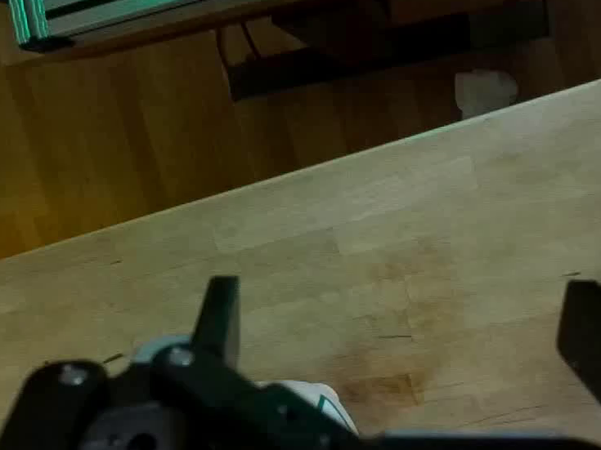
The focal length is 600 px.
Operator: What's the additional depth of pixel x=420, y=78 compared with pixel x=527, y=106?
1: 2812 mm
2: 698 mm
3: 348 mm
4: 1401 mm
Robot: 2
Operator: What's the depth of pixel x=165, y=85 in this frame?
1: 1228 mm
2: 600 mm
Robot: 1
Operator: Pixel x=299, y=217 vs pixel x=422, y=77: is the first one farther from the camera?
1: No
2: Yes
Robot: 1
Operator: Has pixel x=558, y=122 got more than 810 mm of space between it and the camera?
1: Yes
2: No
Robot: 2
Operator: If you measured straight from pixel x=165, y=85 to pixel x=422, y=77 with a ruler, what would you get?
1: 1002 mm
2: 515 mm
3: 1951 mm
4: 265 mm
Robot: 2
Operator: Under 200 mm from the camera, pixel x=394, y=327?
1: No
2: Yes
Robot: 1
